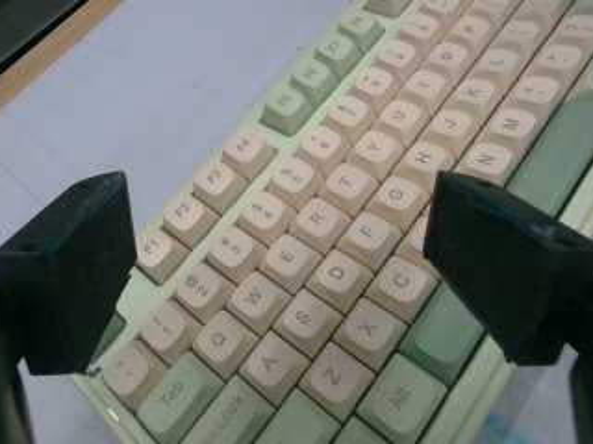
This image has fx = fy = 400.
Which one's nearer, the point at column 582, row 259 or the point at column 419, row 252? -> the point at column 582, row 259
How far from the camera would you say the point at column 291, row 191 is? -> 15.8 centimeters
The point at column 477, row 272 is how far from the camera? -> 8.9 centimeters
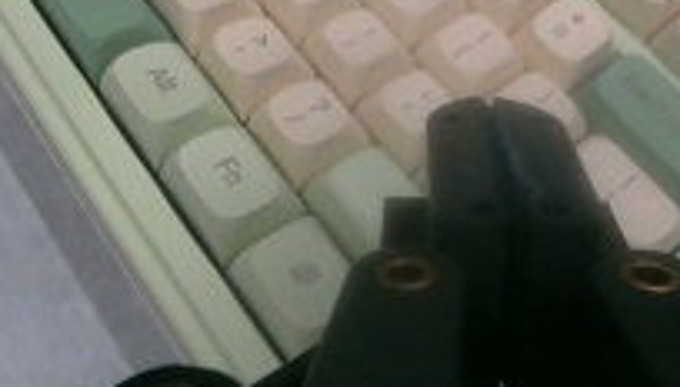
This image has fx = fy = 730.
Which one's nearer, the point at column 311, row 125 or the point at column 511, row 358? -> the point at column 511, row 358
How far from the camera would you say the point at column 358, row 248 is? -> 12.7 centimeters
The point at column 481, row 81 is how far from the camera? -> 14.4 centimeters
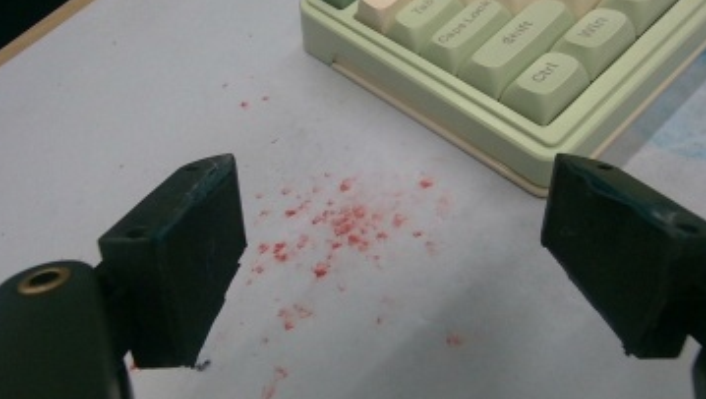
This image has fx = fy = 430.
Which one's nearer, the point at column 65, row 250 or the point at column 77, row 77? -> the point at column 65, row 250
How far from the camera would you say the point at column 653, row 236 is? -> 7.0 centimeters
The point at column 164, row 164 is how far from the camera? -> 21.4 centimeters
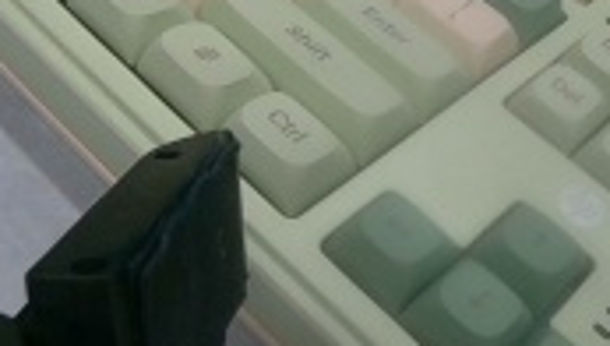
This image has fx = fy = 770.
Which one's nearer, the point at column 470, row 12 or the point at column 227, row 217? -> the point at column 227, row 217
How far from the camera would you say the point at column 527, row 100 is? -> 16.5 centimeters
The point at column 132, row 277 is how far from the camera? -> 7.1 centimeters
